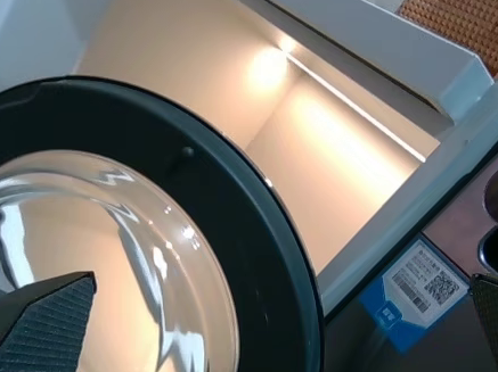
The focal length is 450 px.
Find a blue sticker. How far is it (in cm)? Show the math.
Pixel: (414, 294)
Opposite edges: (379, 326), (444, 262)
Size in pixels = √((444 - 379)² + (326 - 262)²) = 91 px
Real size ≈ 7.1 cm
Depth = focal length · real size / size in pixels = 450 · 7.1 / 91 = 35.1 cm
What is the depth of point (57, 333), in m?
0.09
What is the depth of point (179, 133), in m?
0.32
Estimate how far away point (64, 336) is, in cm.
9.2
